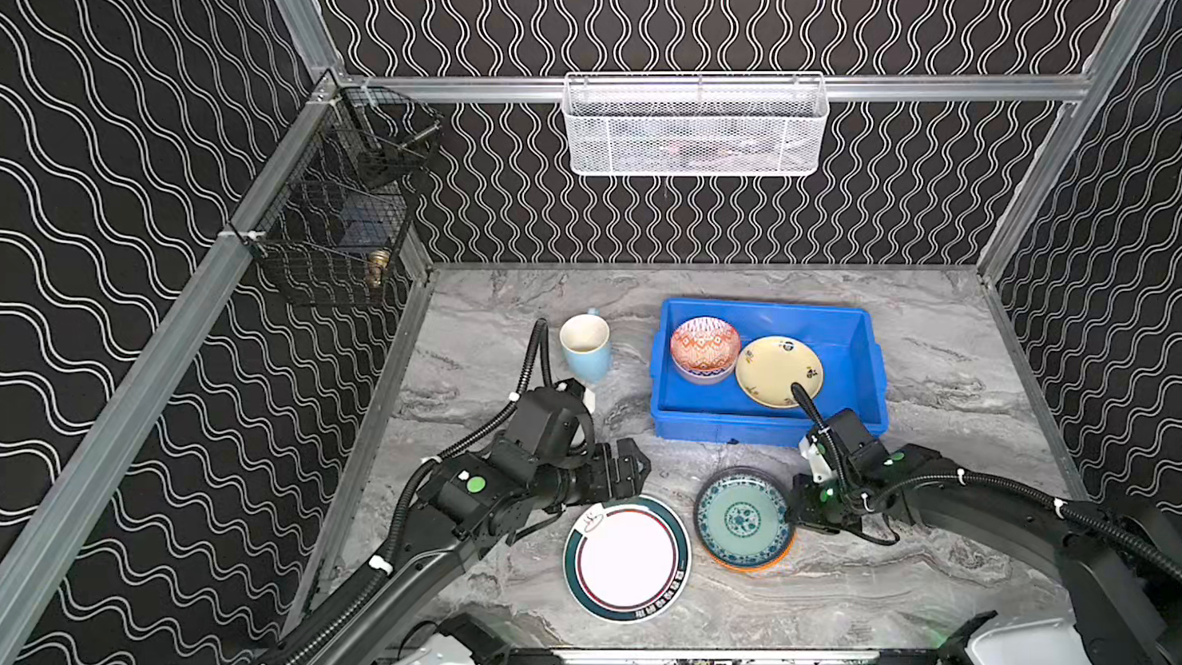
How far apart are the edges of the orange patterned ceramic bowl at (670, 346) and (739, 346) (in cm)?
11.8
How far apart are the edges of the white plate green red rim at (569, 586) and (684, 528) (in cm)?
17.9
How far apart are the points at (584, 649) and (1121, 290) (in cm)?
92.9
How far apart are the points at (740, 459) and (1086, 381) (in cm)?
57.9
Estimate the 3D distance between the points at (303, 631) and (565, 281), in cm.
83.5
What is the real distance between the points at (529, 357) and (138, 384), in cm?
38.0
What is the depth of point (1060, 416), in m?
1.045
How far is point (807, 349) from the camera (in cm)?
106.6
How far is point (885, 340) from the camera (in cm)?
111.3
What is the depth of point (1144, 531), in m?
0.455
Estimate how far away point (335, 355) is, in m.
0.969
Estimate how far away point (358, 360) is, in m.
1.037
